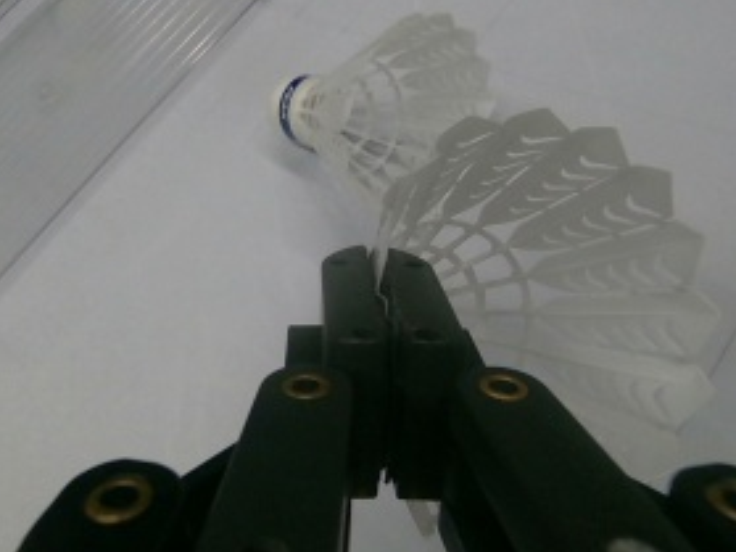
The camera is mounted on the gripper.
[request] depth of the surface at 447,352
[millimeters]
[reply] I'd estimate 81 millimeters.
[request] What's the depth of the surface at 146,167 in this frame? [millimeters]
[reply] I'd estimate 244 millimeters.
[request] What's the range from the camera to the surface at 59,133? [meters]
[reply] Depth: 0.270 meters.
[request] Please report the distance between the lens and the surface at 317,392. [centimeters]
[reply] Roughly 7.5 centimeters.
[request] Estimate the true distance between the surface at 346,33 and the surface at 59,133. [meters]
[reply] Estimated: 0.148 meters.
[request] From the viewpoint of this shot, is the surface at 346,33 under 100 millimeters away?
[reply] nope
